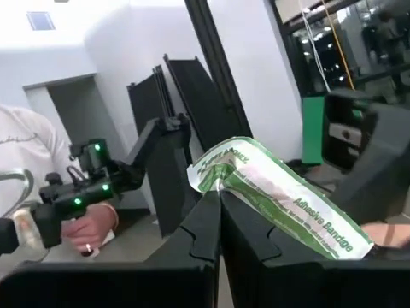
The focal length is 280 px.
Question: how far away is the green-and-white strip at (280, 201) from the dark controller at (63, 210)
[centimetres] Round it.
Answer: 50 centimetres

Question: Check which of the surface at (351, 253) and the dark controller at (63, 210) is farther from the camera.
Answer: the dark controller at (63, 210)

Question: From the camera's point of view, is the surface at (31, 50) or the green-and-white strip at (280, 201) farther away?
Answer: the surface at (31, 50)

